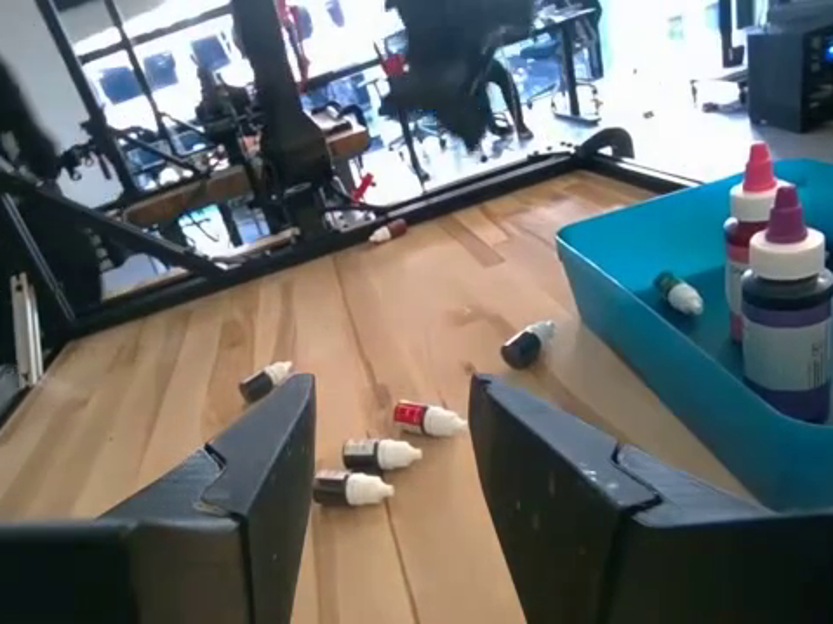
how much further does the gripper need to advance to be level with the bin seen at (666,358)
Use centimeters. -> 17 cm.
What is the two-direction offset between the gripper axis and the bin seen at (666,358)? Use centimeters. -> Right by 15 cm, down by 7 cm.
